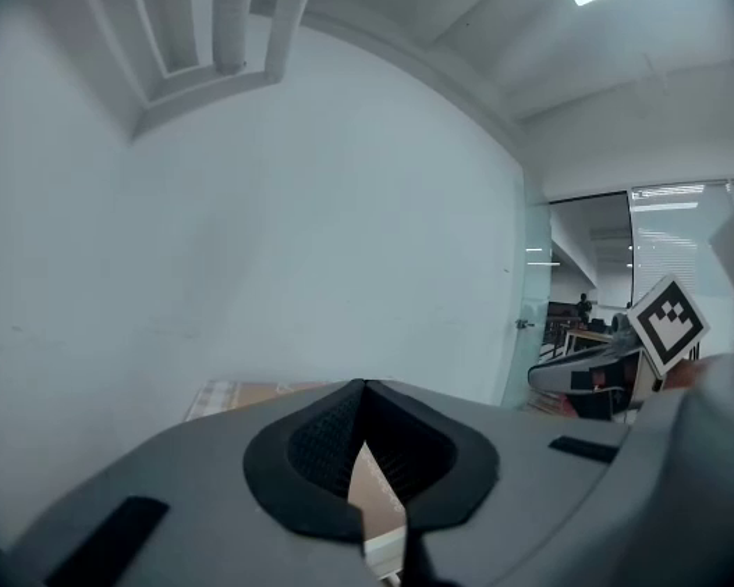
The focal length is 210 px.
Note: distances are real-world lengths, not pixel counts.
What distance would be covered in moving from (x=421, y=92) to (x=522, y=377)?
8.297ft

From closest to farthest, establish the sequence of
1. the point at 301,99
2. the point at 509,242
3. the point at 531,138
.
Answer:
the point at 301,99 → the point at 509,242 → the point at 531,138

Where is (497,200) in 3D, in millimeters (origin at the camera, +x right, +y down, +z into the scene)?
(1017, -706, 1388)

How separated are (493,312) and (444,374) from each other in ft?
2.061

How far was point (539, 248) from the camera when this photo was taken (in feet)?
5.754

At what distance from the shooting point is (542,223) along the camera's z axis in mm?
1796

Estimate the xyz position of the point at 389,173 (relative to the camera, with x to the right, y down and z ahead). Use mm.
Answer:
(110, -589, 933)

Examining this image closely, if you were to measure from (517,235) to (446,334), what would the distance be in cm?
115.6

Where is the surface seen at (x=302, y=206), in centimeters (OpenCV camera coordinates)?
(-25.3, -34.2, 76.9)

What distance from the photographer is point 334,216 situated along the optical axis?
0.833 m

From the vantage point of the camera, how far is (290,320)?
2.574 feet

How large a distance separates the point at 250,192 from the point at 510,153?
2184mm

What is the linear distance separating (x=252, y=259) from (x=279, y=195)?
26.6cm

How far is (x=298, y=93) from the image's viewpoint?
68.7cm

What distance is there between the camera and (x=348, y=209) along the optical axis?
0.858 m

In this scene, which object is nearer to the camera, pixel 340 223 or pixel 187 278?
pixel 187 278

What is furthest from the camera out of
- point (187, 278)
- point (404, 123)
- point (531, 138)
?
point (531, 138)

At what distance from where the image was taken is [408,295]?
1047 millimetres

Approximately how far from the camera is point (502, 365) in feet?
5.137

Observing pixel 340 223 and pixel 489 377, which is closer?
pixel 340 223

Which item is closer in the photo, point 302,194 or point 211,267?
point 211,267

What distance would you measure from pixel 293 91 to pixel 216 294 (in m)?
0.930

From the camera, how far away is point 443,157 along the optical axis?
1.093 m
